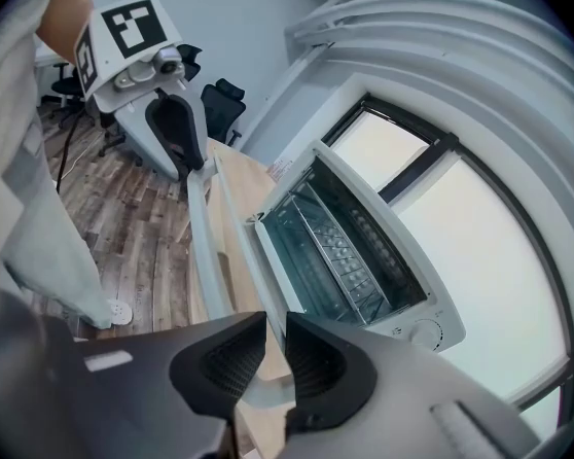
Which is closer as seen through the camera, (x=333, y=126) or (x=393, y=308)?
(x=393, y=308)

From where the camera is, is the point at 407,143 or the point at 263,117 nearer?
the point at 407,143

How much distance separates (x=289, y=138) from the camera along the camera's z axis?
1406 mm

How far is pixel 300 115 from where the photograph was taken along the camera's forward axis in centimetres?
136.8

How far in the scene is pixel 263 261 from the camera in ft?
1.178

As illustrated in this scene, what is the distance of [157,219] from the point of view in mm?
927

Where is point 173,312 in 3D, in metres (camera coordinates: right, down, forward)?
(-0.620, 0.454, 0.660)

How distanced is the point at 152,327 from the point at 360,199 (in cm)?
100.7

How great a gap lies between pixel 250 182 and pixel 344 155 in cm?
113.0

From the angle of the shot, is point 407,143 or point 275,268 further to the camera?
point 407,143

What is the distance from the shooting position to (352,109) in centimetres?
125.8

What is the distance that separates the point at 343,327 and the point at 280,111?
217.2cm

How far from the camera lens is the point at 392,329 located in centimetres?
17.5

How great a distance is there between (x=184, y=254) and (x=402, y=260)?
1.137 metres

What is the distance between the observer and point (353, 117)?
4.127ft

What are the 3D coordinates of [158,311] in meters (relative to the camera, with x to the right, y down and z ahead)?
(-0.678, 0.433, 0.609)

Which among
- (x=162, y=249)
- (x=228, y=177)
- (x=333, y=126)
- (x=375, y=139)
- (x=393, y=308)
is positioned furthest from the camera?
(x=333, y=126)

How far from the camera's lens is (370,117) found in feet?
3.876

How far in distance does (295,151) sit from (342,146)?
0.456 m

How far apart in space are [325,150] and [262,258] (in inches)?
10.71

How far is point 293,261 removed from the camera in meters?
0.408

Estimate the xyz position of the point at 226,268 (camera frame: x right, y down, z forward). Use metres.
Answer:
(-0.117, 0.075, 0.282)

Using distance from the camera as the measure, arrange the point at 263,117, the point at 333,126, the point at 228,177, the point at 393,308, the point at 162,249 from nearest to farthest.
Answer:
the point at 393,308 < the point at 228,177 < the point at 162,249 < the point at 333,126 < the point at 263,117
